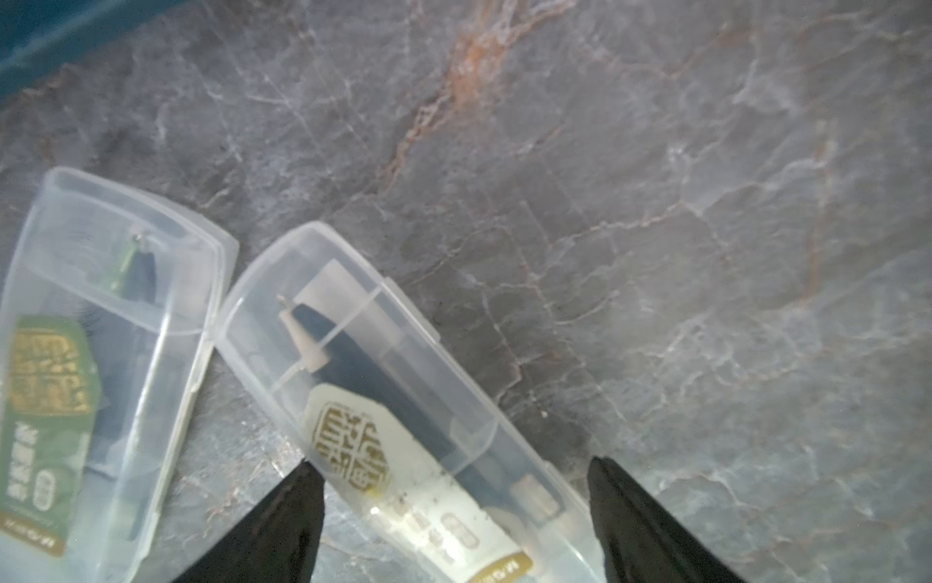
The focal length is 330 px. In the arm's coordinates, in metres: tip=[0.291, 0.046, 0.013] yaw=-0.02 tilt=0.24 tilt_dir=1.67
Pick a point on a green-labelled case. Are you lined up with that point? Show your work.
Green-labelled case: pixel (75, 394)
Where the gripper would land: (459, 456)
Gap right in the image ≈ -0.097 m
Gap up in the image ≈ 0.028 m
Image right, in the arm's axes = (cos(yaw), sin(yaw)) = (cos(-0.02), sin(-0.02)) = (1.000, -0.020)
Image up, in the arm's axes = (-sin(yaw), cos(yaw)) = (0.020, 1.000)
Move = gap right × image right + gap up × image up = -0.097 × (1.000, -0.020) + 0.028 × (0.020, 1.000) = (-0.096, 0.030) m
Goal = tip + move = (0.291, 0.046) + (-0.096, 0.030) = (0.195, 0.076) m
Length of the move = √((-0.096)² + 0.030²) = 0.101 m
Lined up (within 0.02 m)? 0.101 ≥ 0.02, so no
